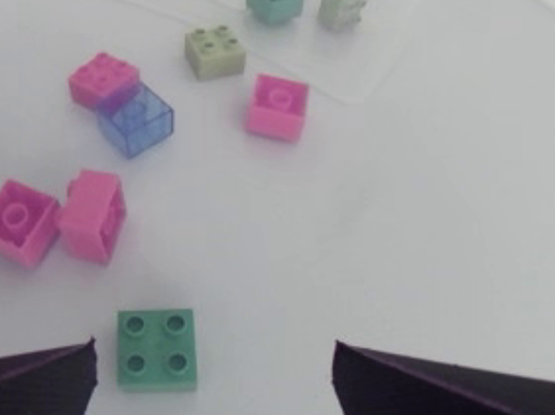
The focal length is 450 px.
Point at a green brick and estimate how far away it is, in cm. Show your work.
Pixel: (156, 345)
Edge pixels: (117, 350), (195, 350)
Size in pixels = 195 - 117 = 78 px
True size ≈ 3.1 cm
Distance = focal length * true size / size in pixels = 450 * 3.1 / 78 = 17.9 cm
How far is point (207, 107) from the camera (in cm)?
26.6
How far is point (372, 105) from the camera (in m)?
0.278
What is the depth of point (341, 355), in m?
0.102
